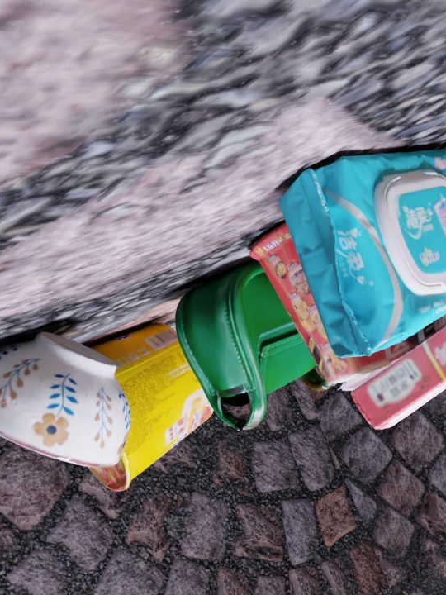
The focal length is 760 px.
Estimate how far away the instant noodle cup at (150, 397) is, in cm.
71.0
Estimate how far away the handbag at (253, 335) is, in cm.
60.0
